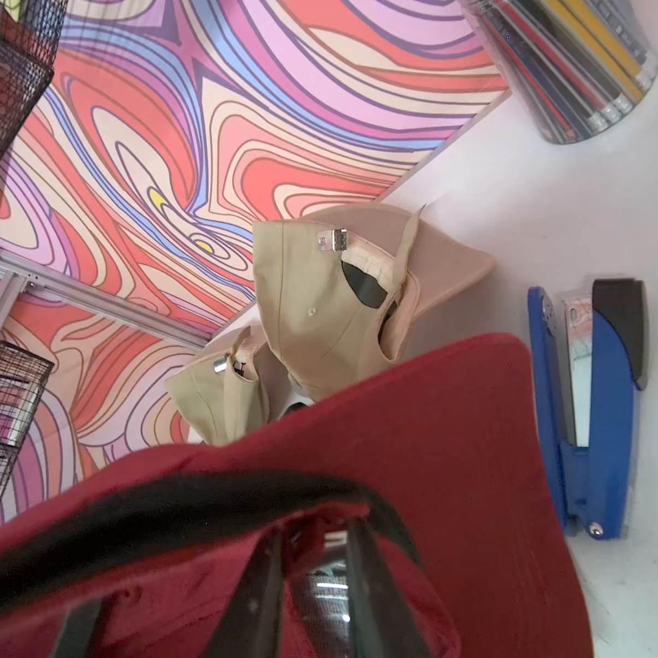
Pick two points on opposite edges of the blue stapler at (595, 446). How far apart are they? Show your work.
Actual size ≈ 14.0 cm
Edges: (586, 296), (601, 539)
Size in pixels = √((601 − 586)² + (539 − 296)²) = 243 px
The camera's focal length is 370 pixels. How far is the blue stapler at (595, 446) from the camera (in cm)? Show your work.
Depth = focal length × actual size ÷ size in pixels = 370 × 14.0 ÷ 243 = 21.3 cm
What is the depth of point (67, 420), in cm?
67.0
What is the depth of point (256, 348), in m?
0.502
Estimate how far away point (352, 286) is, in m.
0.388
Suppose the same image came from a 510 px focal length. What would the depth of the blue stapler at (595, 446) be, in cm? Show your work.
Depth = focal length × actual size ÷ size in pixels = 510 × 14.0 ÷ 243 = 29.4 cm
